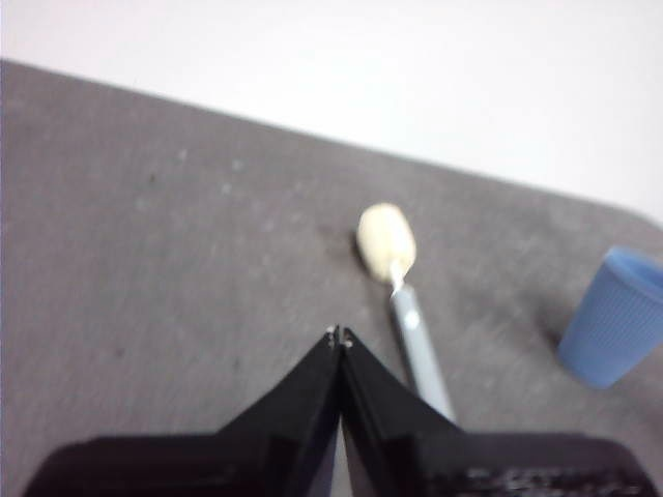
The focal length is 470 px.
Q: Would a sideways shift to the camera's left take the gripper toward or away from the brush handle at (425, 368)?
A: away from
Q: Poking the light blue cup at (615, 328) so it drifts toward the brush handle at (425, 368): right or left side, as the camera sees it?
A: right
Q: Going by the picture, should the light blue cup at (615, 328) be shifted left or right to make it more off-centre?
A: right
